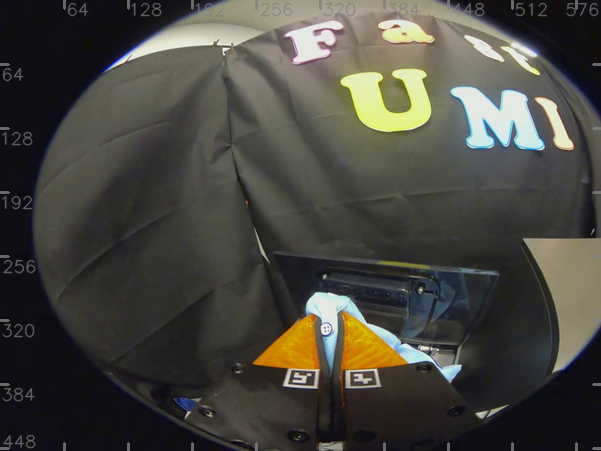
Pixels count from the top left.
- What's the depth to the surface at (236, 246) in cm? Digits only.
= 74.6
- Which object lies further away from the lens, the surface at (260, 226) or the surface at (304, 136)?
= surface at (260, 226)
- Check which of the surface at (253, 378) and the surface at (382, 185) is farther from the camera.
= surface at (382, 185)
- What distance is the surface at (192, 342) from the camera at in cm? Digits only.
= 58.9
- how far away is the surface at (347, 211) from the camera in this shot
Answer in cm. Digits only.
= 76.9
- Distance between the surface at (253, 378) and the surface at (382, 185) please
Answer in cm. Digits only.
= 74.8
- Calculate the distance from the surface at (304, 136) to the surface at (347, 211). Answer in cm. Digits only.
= 36.7
